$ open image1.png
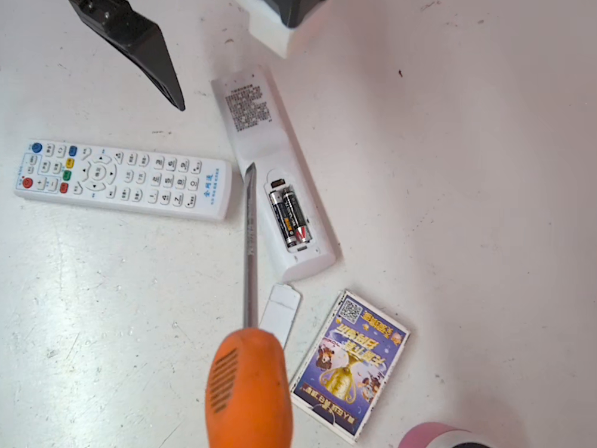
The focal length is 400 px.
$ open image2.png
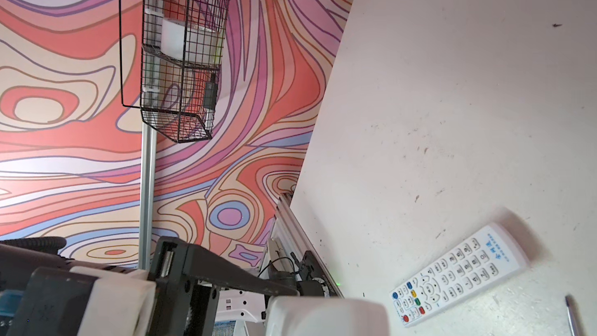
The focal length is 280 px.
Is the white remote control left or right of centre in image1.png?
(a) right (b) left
(b)
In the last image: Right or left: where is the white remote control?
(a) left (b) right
(b)
